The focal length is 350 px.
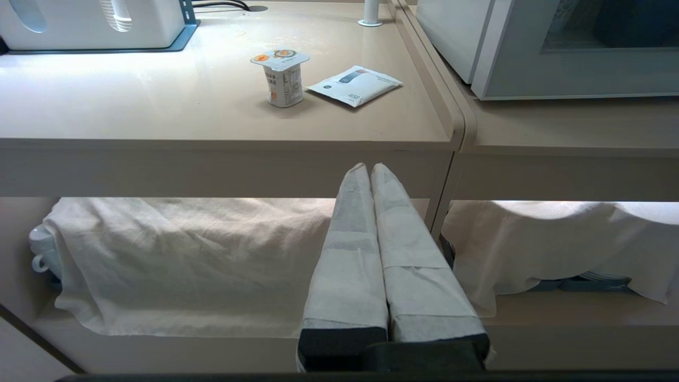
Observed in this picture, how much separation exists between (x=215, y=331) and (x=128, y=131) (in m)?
0.506

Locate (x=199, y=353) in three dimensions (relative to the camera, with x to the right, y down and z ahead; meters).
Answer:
(-0.334, 0.374, 0.819)

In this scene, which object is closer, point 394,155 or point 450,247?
point 394,155

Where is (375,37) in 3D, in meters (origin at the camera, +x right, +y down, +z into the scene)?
(0.076, -0.330, 0.718)

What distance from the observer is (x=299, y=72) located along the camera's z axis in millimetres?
472

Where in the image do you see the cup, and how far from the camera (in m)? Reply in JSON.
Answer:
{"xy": [281, 77], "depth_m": 0.452}

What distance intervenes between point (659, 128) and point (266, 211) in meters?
0.674

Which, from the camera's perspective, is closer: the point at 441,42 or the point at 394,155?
the point at 394,155

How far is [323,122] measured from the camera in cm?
45.6

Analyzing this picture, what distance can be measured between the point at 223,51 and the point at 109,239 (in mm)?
465

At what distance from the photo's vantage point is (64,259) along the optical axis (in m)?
0.739

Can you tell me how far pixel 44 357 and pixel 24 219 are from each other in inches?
13.58

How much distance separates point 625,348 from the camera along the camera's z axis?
87.3 cm

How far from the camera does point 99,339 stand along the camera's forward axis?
30.88 inches

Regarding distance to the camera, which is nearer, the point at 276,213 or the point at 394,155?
the point at 394,155

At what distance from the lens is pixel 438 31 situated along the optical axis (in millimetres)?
645

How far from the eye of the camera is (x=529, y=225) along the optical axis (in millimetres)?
706

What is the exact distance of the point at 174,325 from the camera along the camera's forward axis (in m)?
0.761
